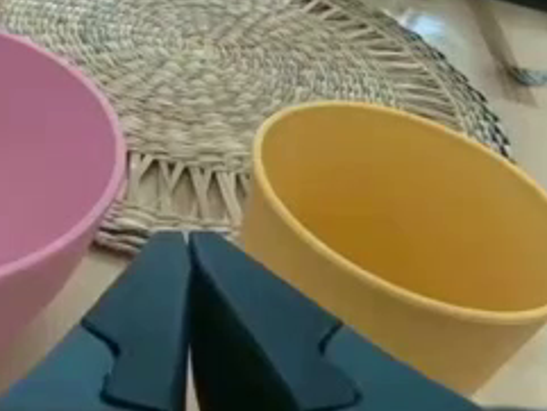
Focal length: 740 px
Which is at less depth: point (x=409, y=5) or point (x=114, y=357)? point (x=114, y=357)
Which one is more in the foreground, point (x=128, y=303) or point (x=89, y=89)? point (x=128, y=303)
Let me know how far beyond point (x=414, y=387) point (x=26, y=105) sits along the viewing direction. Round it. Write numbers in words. nineteen centimetres
